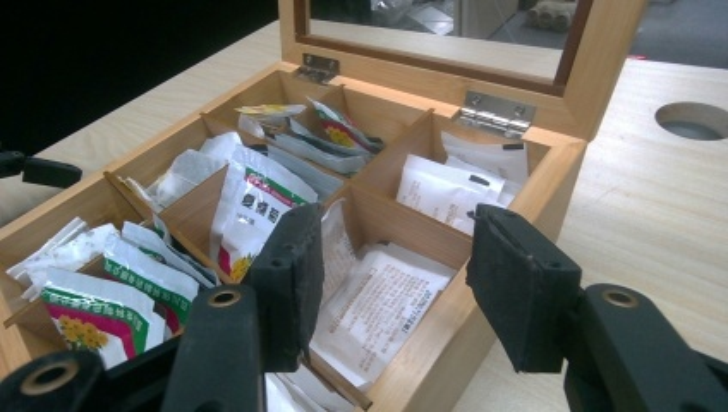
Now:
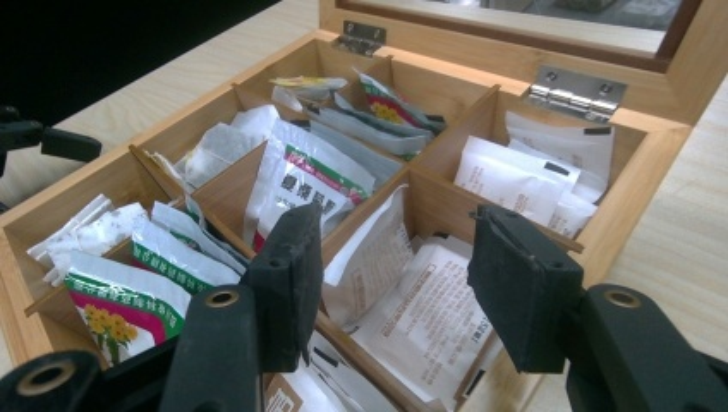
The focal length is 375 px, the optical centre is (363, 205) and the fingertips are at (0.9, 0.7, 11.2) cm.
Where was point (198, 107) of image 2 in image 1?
[169, 134]
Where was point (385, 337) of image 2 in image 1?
[331, 333]
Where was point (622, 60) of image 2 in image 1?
[529, 86]
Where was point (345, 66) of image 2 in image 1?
[304, 94]
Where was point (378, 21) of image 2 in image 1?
[332, 54]
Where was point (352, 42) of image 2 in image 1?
[311, 72]
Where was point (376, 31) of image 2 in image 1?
[331, 63]
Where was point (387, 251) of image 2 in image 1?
[331, 258]
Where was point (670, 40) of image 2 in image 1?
[563, 69]
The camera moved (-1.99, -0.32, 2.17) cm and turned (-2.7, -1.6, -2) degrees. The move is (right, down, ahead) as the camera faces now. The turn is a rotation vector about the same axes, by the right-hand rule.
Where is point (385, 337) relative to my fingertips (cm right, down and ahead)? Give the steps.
Match in image 1: (331, 333)
Lens distortion: small
With the camera's turn undone = (331, 333) rotated by (2.7, 1.6, 2) degrees = (338, 312)
Disparity in x = 338 − 385 = -47 px
Pixels from centre = 338 − 363 = -25 px
Depth = (focal length × move right − pixels from centre × move ahead) / disparity = (375 × (-1.99) − (-25) × 2.17) / (-47) = (-746.25 − (-54.25)) / (-47) = -692 / (-47) = 14.7 cm
Right of the camera = (x − centre x) × depth / focal length = (385 − 363) × 14.7 / 375 = 0.9 cm
Down from the camera = (y − centre y) × depth / focal length = (337 − 205) × 14.7 / 375 = 5.2 cm
Offset = (right, down, depth) − fingertips = (0.9, 5.2, 14.7) − (0.9, 0.7, 11.2) = (0.0, 4.5, 3.5) cm
Would the fingertips close on that exact spot? no
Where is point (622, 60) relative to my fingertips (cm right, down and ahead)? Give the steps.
Match in image 1: (529, 86)
Lens distortion: small
With the camera's turn undone = (529, 86) rotated by (2.7, 1.6, 2) degrees = (549, 71)
Disparity in x = 549 − 622 = -73 px
Pixels from centre = 549 − 363 = 186 px
Depth = (focal length × move right − pixels from centre × move ahead) / disparity = (375 × (-1.99) − 186 × 2.17) / (-73) = (-746.25 − 403.62) / (-73) = -1149.87 / (-73) = 15.8 cm
Right of the camera ≈ 11.1 cm
Down from the camera ≈ -6.2 cm
Offset = (right, down, depth) − fingertips = (11.1, -6.2, 15.8) − (0.9, 0.7, 11.2) = (10.2, -6.9, 4.6) cm
Would the fingertips close on that exact spot? no
